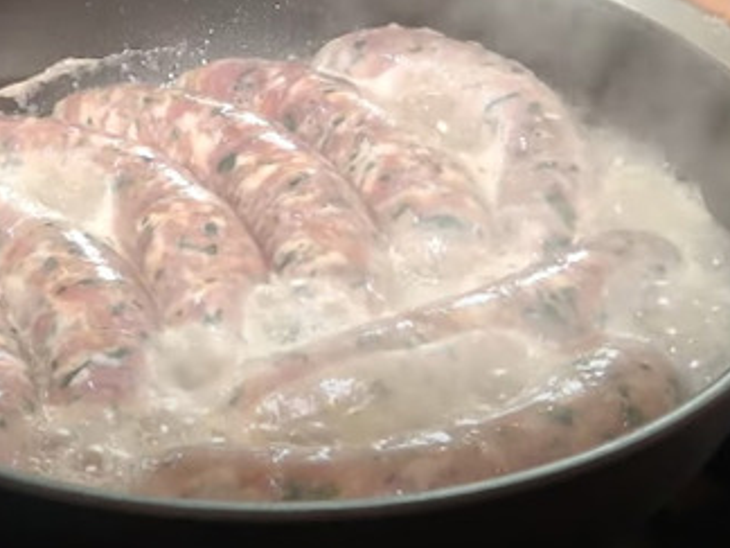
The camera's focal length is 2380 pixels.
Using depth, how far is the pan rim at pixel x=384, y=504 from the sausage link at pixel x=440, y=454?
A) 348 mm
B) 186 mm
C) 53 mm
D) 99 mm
C
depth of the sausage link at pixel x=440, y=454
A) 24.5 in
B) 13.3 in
A
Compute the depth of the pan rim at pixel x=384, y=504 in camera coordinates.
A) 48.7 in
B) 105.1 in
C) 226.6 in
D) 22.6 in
D
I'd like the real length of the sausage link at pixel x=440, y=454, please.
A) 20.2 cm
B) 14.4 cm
B
